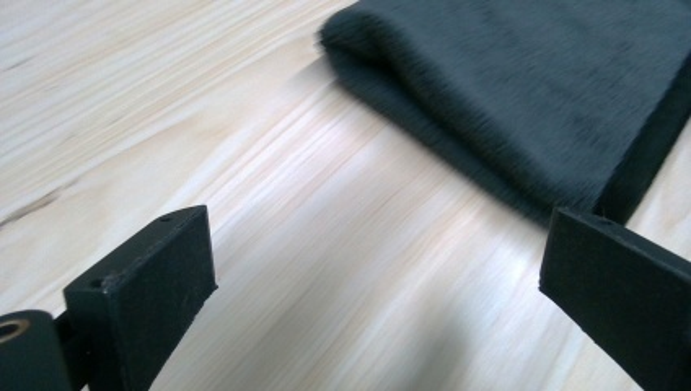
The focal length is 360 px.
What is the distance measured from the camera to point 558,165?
0.486 ft

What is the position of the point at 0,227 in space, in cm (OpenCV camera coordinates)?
(-13.1, 1.2, 13.4)

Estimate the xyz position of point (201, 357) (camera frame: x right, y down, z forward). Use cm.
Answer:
(-4.8, 5.4, 11.7)

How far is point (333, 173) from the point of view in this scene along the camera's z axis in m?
0.15

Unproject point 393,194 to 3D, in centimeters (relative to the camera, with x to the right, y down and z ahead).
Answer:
(2.0, 0.0, 14.9)

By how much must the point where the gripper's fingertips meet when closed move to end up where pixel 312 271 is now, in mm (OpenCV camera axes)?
(-22, 21, 19)

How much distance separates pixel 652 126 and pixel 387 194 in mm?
133

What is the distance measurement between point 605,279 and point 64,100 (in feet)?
0.71

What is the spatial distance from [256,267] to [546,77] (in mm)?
167

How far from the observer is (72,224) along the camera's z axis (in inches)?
5.36

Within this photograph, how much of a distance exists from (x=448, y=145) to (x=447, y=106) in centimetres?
1.7

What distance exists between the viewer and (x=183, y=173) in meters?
0.15

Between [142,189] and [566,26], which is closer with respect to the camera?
[142,189]

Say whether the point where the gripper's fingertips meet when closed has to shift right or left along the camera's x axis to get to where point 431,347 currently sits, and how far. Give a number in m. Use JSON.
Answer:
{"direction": "right", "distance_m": 0.020}

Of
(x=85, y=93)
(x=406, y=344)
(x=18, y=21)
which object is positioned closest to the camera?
(x=406, y=344)

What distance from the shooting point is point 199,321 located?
122 millimetres

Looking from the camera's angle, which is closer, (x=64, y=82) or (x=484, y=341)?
(x=484, y=341)

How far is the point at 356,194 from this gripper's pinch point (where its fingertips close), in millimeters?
36

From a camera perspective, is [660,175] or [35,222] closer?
[35,222]

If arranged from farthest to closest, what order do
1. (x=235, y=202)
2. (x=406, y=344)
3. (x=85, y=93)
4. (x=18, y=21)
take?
(x=18, y=21) → (x=85, y=93) → (x=235, y=202) → (x=406, y=344)

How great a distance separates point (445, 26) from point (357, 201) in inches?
4.24

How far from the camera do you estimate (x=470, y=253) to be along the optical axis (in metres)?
0.14

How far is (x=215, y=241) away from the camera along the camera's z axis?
136 mm

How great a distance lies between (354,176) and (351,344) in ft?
0.22

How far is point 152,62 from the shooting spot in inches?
7.04

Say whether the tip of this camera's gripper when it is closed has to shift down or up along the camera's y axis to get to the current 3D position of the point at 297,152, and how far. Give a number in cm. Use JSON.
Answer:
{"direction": "up", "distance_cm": 2.7}

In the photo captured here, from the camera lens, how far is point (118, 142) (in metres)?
0.15
